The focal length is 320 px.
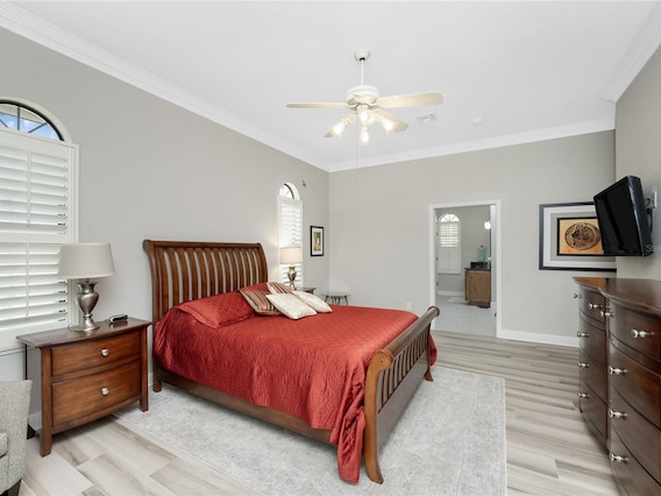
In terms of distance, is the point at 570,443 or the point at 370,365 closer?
the point at 370,365

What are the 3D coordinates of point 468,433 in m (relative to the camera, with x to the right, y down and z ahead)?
(1.03, 1.40, 2.44)

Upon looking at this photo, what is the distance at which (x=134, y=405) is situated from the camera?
8.89 ft

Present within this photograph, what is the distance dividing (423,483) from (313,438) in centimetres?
72

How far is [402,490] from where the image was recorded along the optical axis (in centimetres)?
185

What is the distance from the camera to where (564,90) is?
140 inches

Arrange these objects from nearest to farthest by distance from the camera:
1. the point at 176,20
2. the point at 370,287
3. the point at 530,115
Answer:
the point at 176,20, the point at 530,115, the point at 370,287

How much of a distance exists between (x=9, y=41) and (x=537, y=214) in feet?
19.9

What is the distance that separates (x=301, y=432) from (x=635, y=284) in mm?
2446

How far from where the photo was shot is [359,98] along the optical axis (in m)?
2.41

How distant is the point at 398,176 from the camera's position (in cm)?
578

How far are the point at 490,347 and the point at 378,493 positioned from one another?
3.40m

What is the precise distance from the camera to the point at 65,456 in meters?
2.02

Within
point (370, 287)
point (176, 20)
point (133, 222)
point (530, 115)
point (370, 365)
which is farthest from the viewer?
point (370, 287)

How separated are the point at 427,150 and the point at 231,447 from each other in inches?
199

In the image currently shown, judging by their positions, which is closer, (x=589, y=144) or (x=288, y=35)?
(x=288, y=35)

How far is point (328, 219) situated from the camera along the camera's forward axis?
21.0 ft

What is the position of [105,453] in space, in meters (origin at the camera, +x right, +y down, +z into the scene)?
(-1.53, 1.39, 2.07)

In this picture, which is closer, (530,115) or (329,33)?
(329,33)

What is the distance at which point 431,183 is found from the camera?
5.51 meters

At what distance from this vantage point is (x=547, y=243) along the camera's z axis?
4.75 metres

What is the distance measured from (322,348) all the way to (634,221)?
2.66m

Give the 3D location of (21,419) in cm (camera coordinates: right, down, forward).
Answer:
(-163, 91, 159)
